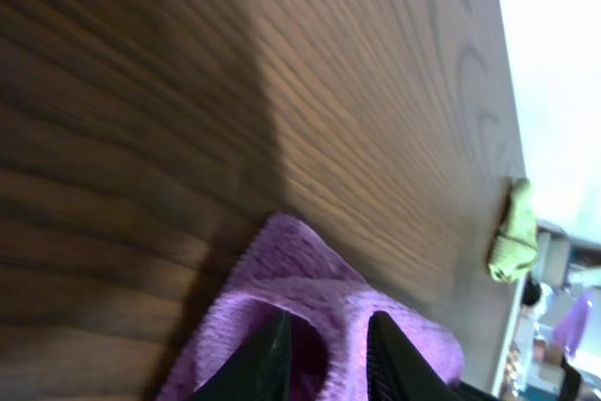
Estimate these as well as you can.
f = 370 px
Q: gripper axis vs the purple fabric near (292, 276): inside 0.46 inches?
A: no
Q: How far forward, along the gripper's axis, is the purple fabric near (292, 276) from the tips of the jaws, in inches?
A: ~1.8 inches
